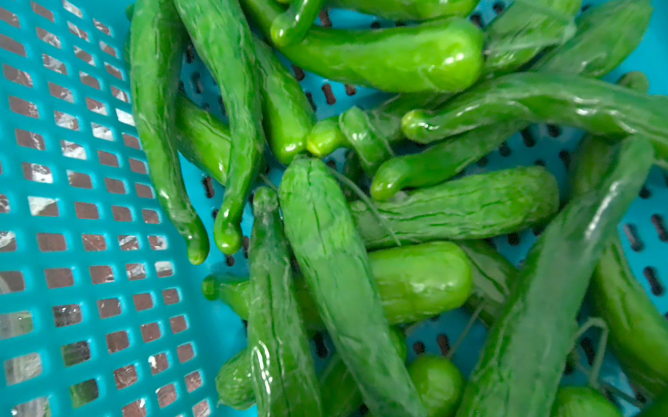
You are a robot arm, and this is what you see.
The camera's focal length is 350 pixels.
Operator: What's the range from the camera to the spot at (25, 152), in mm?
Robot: Its depth is about 109 millimetres.
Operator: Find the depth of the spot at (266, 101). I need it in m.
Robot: The spot at (266, 101) sits about 0.139 metres away.
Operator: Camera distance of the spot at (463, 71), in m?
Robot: I'd say 0.120 metres.
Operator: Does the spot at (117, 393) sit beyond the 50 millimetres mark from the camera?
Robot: Yep.
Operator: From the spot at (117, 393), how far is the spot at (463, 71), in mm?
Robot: Roughly 149 millimetres in a straight line.
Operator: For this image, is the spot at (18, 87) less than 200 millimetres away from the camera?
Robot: Yep.
